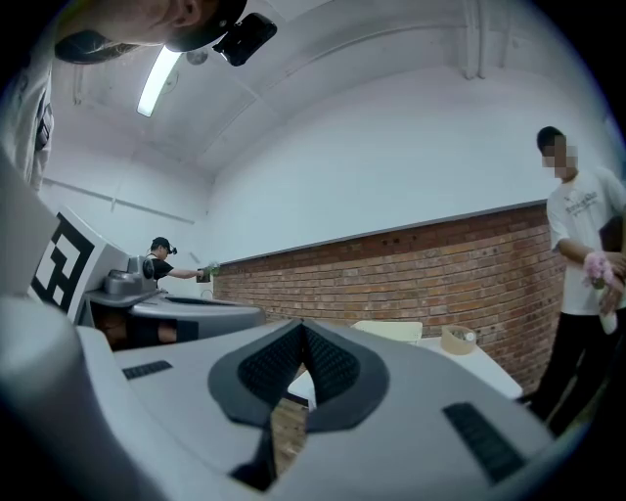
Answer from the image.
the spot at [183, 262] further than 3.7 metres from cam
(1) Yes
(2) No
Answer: 2
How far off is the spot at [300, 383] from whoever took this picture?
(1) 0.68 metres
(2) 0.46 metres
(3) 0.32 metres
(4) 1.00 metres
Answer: 2
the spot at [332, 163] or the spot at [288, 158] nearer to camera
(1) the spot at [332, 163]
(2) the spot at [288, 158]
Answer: 1
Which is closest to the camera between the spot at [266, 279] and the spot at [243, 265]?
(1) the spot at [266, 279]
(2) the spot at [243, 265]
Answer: 1
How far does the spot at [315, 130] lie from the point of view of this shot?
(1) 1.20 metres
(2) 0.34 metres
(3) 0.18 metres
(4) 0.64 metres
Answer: 1
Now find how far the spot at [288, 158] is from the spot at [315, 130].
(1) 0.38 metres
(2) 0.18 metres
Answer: 1
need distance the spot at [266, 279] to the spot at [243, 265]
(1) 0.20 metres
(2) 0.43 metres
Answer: 2
